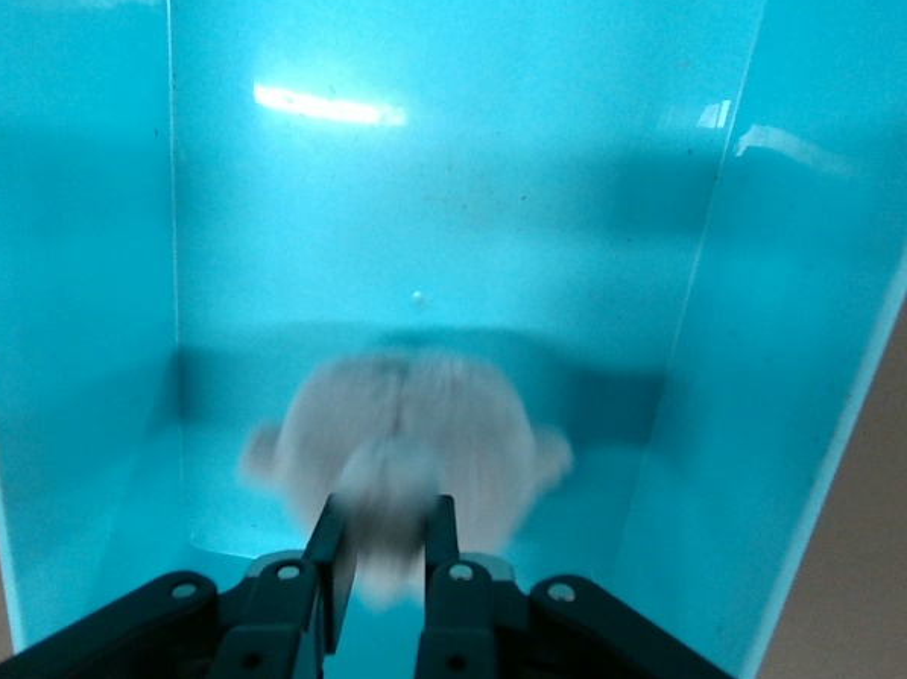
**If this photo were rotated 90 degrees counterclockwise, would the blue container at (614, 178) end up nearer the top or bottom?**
Top.

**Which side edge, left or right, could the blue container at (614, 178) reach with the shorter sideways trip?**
Right.

